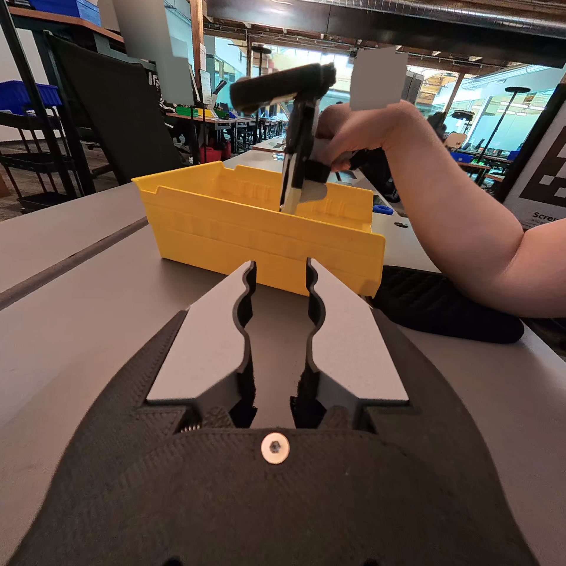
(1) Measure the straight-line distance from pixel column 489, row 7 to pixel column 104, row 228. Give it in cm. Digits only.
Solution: 672.8
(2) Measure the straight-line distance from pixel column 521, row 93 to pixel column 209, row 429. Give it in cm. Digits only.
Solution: 800.4
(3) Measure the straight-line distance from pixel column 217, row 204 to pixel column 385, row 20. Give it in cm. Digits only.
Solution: 656.7
